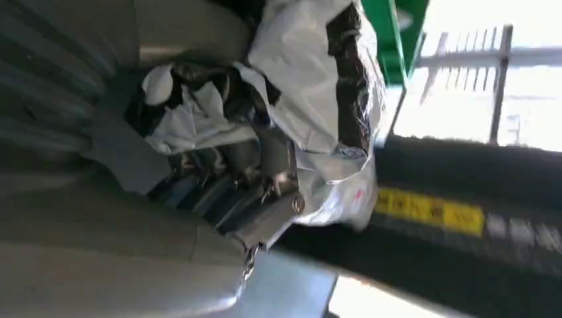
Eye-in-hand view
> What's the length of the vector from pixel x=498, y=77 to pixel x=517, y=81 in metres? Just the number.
0.16
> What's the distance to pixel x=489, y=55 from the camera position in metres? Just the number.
2.24
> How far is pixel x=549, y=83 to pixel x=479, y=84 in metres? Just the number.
0.43
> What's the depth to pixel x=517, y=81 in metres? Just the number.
2.24
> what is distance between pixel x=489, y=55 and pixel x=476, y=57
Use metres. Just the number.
0.09
